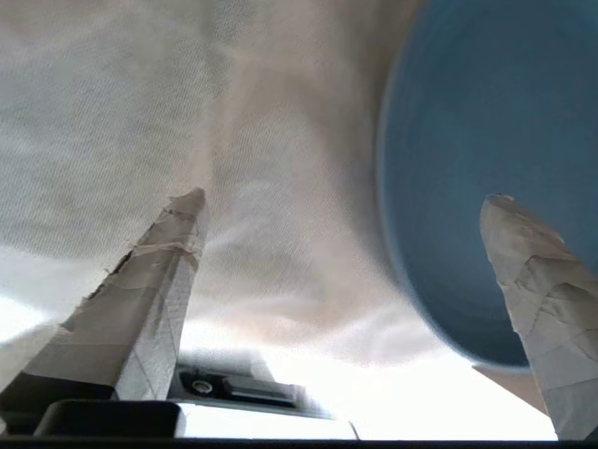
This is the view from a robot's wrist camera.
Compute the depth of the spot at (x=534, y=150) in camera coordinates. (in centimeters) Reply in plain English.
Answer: The spot at (x=534, y=150) lies at roughly 17.8 centimetres from the camera.
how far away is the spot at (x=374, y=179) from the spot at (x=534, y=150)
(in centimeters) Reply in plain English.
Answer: The Euclidean distance from the spot at (x=534, y=150) to the spot at (x=374, y=179) measures 8.4 centimetres.
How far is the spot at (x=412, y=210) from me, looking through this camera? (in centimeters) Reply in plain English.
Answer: Seen from the camera, the spot at (x=412, y=210) lies at a depth of 16.7 centimetres.
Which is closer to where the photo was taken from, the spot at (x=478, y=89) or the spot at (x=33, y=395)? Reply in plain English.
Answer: Checking the spot at (x=478, y=89) against the spot at (x=33, y=395), the one with less depth is the spot at (x=33, y=395).
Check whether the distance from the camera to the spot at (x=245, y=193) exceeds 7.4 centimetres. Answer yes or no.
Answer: yes
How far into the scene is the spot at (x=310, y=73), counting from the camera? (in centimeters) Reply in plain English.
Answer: The camera is separated from the spot at (x=310, y=73) by 13.2 centimetres.
